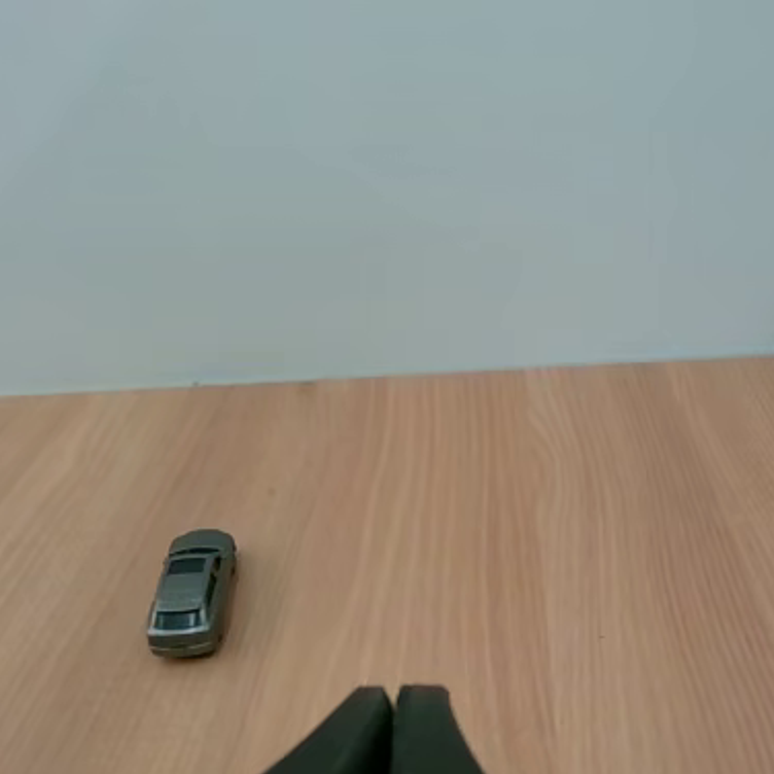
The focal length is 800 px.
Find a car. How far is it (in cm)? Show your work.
Location: (196, 587)
Edges: (158, 586), (231, 600)
Apparent span = √((231 - 158)² + (600 - 586)²) = 74 px
Physical span ≈ 2.8 cm
Depth = focal length · physical span / apparent span = 800 · 2.8 / 74 = 30.3 cm
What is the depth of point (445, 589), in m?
0.329
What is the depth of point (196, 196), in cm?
42.4
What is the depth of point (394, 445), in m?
0.422
